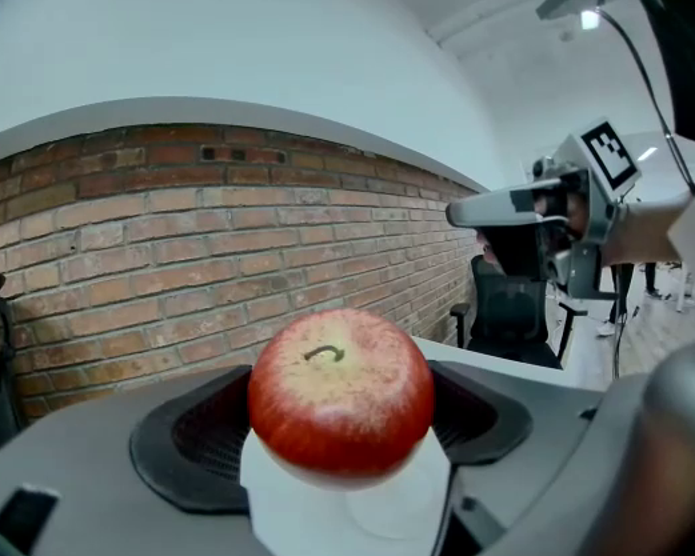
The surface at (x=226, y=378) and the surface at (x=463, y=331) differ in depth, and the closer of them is the surface at (x=226, y=378).
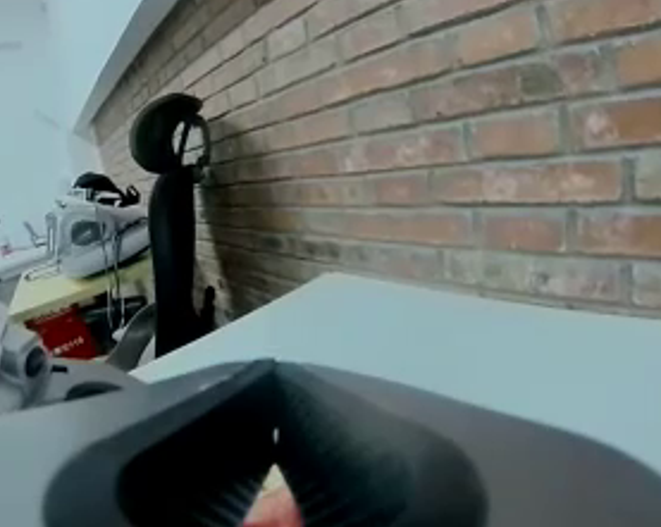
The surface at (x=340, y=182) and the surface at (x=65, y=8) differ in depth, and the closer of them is the surface at (x=340, y=182).
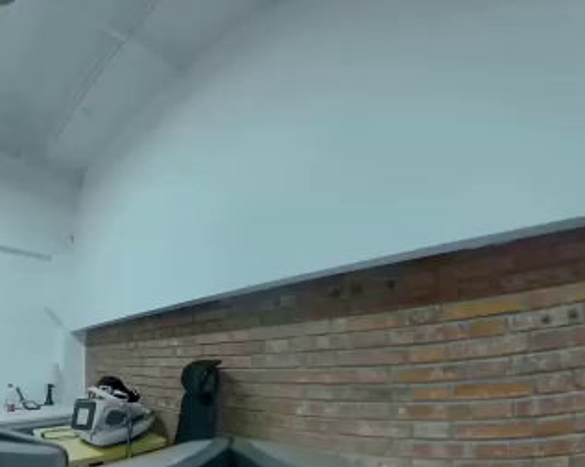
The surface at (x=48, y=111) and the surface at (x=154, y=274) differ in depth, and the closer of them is the surface at (x=154, y=274).
